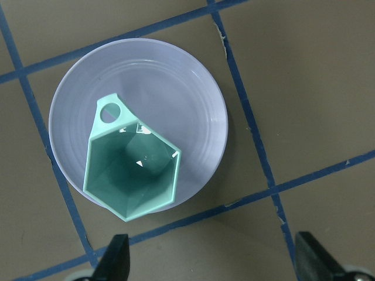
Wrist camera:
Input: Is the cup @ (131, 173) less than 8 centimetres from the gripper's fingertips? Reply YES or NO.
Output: NO
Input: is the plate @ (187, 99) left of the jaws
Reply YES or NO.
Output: YES
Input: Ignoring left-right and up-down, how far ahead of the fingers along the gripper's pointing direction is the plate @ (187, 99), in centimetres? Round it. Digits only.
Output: 18
